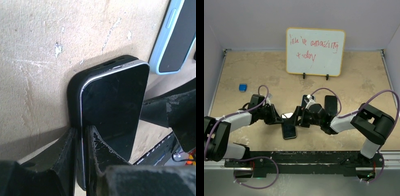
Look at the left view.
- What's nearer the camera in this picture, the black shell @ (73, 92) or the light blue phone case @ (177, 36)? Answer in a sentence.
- The black shell @ (73, 92) and the light blue phone case @ (177, 36) differ in depth, and the closer of them is the black shell.
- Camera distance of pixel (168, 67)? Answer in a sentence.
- The range from the camera to pixel (168, 67) is 20.5 centimeters.
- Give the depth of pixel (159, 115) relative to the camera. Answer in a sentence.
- Judging by eye, pixel (159, 115) is 21.1 centimeters from the camera.
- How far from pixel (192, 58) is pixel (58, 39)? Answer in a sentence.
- Between pixel (58, 39) and pixel (192, 58), the distance is 25.7 centimeters.
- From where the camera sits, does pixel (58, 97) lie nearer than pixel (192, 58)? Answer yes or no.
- yes
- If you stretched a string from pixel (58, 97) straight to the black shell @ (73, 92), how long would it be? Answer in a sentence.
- The distance separating pixel (58, 97) and the black shell @ (73, 92) is roughly 1.1 centimeters.
